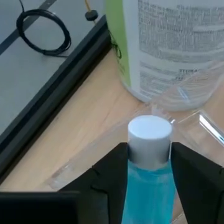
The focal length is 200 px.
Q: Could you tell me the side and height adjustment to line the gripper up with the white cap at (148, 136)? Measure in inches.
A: Left by 0.0 inches; up by 0.5 inches
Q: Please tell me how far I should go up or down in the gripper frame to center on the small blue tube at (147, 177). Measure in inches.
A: Down by 0.6 inches
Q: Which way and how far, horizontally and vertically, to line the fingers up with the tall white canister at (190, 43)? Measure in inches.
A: Right by 0.9 inches; up by 2.1 inches
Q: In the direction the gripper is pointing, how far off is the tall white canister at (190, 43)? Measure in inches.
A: 0.6 inches
